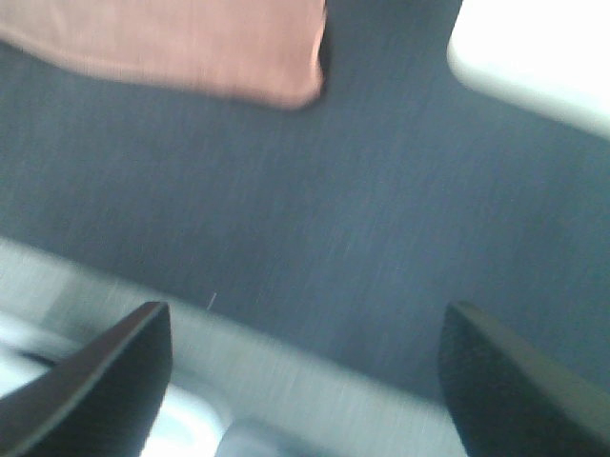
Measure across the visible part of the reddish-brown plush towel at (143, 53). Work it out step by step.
Actual size ≈ 22.8 cm
Edge pixels: (32, 53), (317, 53)
Apparent size = 317 − 32 = 285 px
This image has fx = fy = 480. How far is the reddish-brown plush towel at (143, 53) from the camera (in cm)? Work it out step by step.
Depth = focal length × actual size ÷ apparent size = 480 × 22.8 ÷ 285 = 38.4 cm
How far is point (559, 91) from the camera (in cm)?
34.4
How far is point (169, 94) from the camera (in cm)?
38.0
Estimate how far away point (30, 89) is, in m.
0.376
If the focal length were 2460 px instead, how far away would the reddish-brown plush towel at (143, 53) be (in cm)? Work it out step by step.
Depth = focal length × actual size ÷ apparent size = 2460 × 22.8 ÷ 285 = 196.8 cm
